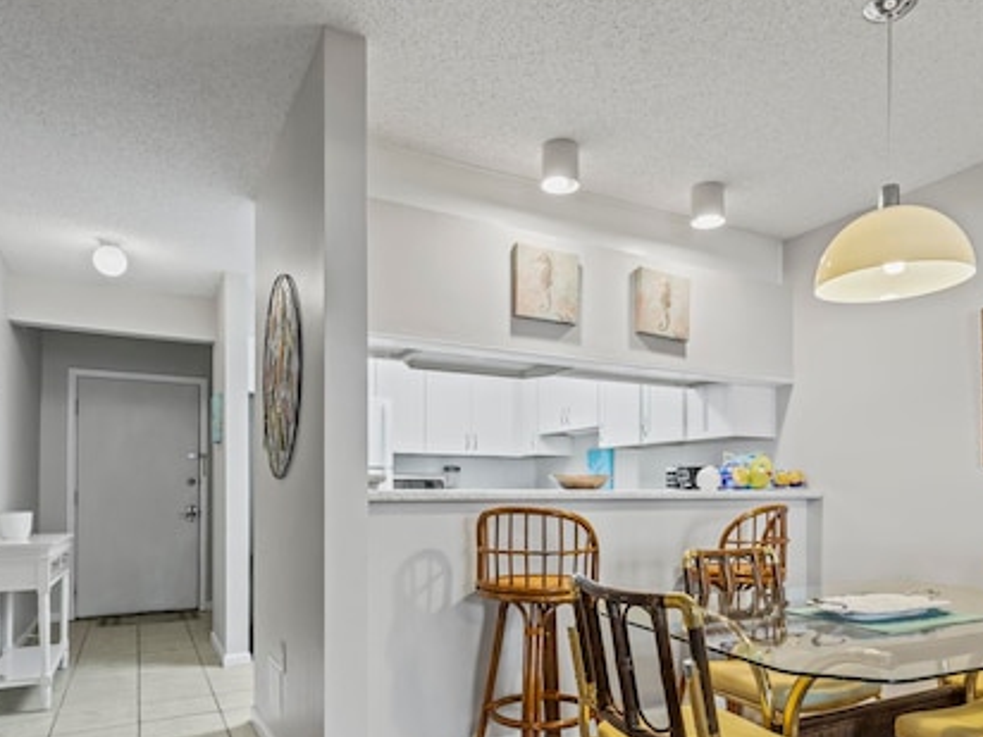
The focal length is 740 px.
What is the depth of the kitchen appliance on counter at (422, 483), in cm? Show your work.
Endpoints: (392, 482), (444, 482)
Physical size ≈ 37.5 cm
Size in the image = 444 − 392 = 52 px
Depth = focal length × physical size ÷ size in the image = 740 × 37.5 ÷ 52 = 533.7 cm
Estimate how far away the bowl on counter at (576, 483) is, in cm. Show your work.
Endpoints: (551, 479), (609, 479)
Physical size ≈ 26.1 cm
Size in the image = 609 − 551 = 58 px
Depth = focal length × physical size ÷ size in the image = 740 × 26.1 ÷ 58 = 333.0 cm
